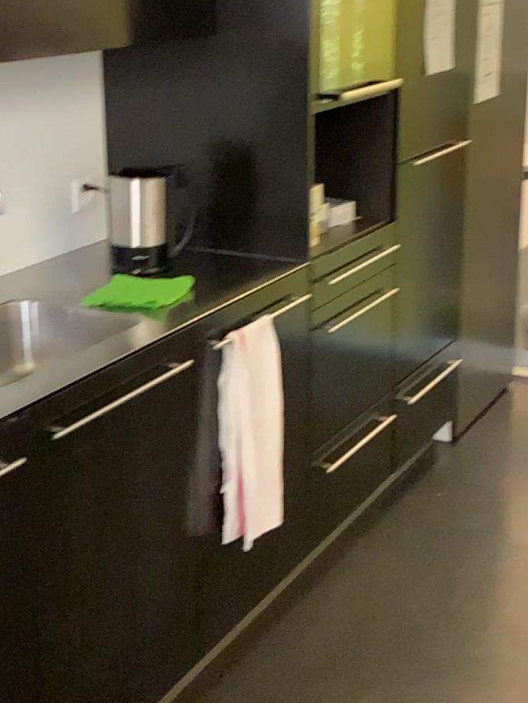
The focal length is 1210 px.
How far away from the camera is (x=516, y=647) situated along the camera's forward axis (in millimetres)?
2965

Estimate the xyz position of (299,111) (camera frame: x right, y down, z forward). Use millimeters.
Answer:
(84, -565, 2828)

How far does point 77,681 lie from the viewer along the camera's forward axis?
91.3 inches

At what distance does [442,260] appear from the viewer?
155 inches

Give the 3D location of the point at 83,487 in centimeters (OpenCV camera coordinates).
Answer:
(-33, 25, 223)

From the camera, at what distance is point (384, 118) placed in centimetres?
331

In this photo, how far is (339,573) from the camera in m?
3.32

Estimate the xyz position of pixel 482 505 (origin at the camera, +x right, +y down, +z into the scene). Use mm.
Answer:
(655, 459, 3711)

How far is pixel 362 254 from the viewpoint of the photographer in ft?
10.9

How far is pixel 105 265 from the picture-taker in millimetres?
2888

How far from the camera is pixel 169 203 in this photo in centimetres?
296

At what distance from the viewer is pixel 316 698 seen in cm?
277
